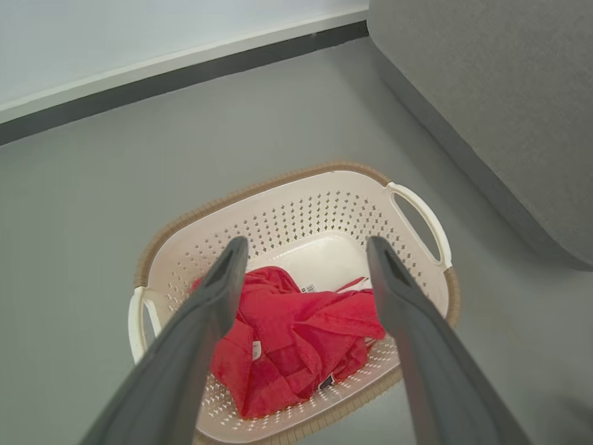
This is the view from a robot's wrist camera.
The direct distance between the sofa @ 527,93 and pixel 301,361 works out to 0.408 m.
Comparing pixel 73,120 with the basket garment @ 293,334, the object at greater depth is pixel 73,120.
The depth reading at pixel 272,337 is 0.359 m.
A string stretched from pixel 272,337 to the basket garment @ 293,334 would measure 0.032 m.
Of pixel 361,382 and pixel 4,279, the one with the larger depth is pixel 4,279.
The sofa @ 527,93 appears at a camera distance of 0.334 m.
